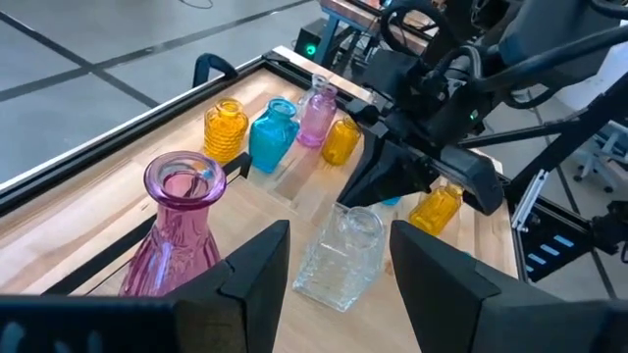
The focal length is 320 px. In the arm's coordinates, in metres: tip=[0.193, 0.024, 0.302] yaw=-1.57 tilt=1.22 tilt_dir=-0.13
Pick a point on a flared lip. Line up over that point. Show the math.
Flared lip: pixel (179, 201)
Where the gripper would land: below the image
Gap right in the image ≈ -0.060 m
Gap up in the image ≈ 0.022 m
Image right, in the arm's axes = (cos(yaw), sin(yaw)) = (cos(-1.57), sin(-1.57)) = (0.001, -1.000)
Image up, in the arm's axes = (-sin(yaw), cos(yaw)) = (1.000, 0.001)
Move = gap right × image right + gap up × image up = -0.060 × (0.001, -1.000) + 0.022 × (1.000, 0.001) = (0.022, 0.060) m
Goal = tip + move = (0.193, 0.024) + (0.022, 0.060) = (0.215, 0.084) m
Length of the move = √(0.022² + 0.060²) = 0.064 m
Lined up to begin with (within 0.02 m)? 0.064 ≥ 0.02, so no
